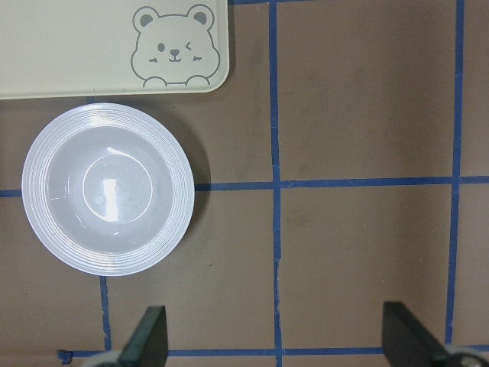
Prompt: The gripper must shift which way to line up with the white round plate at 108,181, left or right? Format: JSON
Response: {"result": "left"}

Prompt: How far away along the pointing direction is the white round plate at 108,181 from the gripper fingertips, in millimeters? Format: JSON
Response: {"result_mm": 322}

